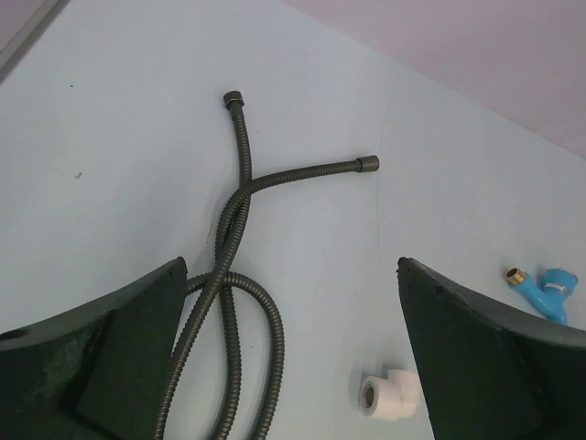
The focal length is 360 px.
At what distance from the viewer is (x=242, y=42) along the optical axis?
0.484m

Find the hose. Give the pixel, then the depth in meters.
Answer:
(243, 197), 0.377 meters

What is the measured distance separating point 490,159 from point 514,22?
19.5cm

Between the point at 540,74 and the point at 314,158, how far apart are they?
0.388 meters

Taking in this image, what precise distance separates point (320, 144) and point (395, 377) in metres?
0.291

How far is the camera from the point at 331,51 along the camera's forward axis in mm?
536

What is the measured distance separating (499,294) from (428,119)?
0.279 m

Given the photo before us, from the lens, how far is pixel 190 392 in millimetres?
321

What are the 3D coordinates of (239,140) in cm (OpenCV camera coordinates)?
(-6.6, -9.6, 41.9)

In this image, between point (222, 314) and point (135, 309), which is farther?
point (222, 314)

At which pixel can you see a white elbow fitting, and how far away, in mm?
[389, 396], 351 mm

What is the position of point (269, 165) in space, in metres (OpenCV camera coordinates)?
(-0.032, -0.069, 0.434)

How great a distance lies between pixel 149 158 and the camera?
1.263 feet

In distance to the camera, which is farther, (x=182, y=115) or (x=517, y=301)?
(x=517, y=301)

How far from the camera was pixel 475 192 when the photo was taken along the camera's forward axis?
1.770 ft

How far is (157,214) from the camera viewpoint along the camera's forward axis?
0.368 metres

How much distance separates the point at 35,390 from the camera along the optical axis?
0.062 meters

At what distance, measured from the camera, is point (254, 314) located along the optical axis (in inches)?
14.41

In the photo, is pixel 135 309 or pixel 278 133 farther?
pixel 278 133
